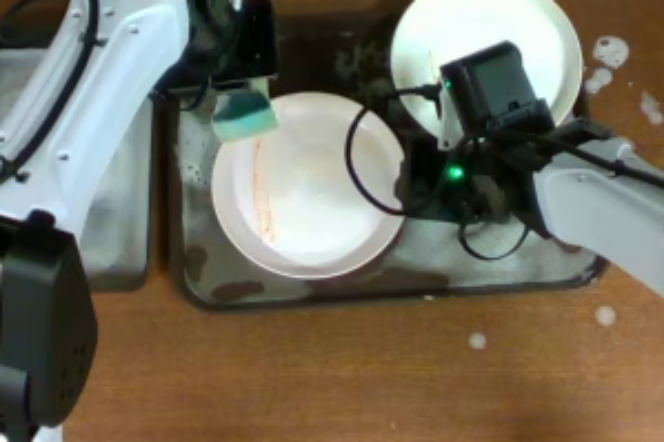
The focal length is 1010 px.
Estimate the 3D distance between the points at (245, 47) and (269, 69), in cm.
2.7
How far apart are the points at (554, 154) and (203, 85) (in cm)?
27.6
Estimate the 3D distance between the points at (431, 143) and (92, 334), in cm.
38.3
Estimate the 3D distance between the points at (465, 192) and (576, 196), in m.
0.184
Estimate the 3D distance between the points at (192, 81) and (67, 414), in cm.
30.9
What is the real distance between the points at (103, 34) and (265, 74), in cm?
22.7
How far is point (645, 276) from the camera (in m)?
0.581
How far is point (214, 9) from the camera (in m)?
0.645
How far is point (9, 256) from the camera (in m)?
0.473
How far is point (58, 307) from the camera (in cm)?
48.7
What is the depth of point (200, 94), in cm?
80.2
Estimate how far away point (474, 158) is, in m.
0.810
